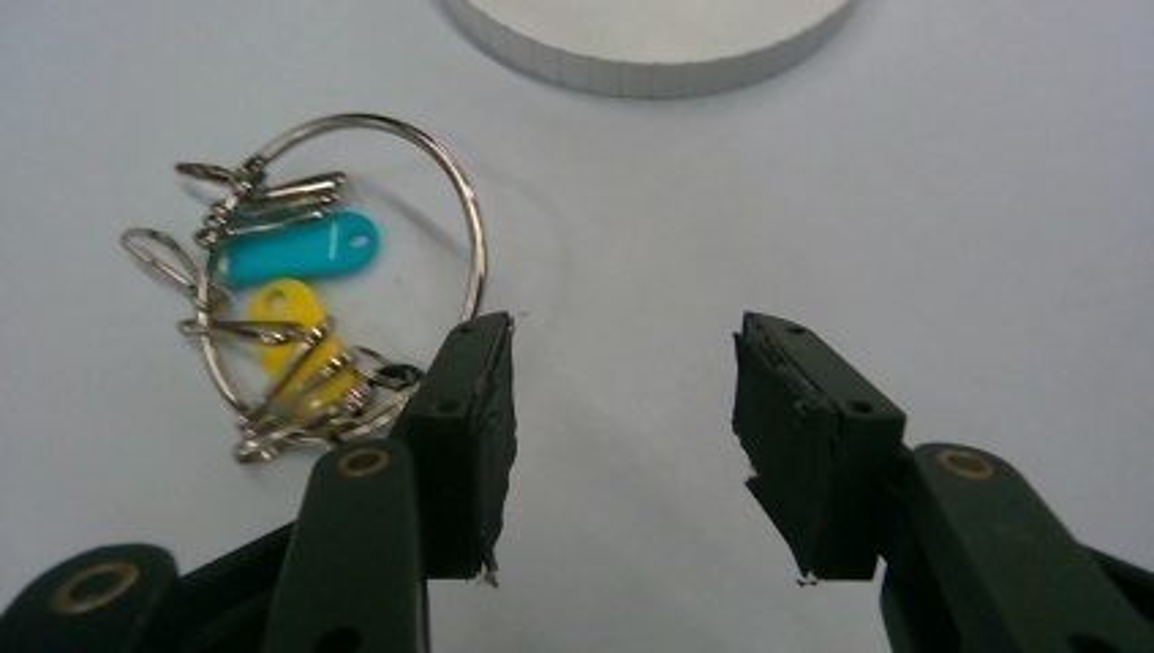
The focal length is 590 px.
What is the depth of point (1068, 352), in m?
0.166
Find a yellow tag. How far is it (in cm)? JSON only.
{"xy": [287, 303], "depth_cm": 16.6}
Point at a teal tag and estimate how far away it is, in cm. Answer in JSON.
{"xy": [325, 248], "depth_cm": 17.1}
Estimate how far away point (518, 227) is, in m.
0.180
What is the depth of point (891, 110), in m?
0.194
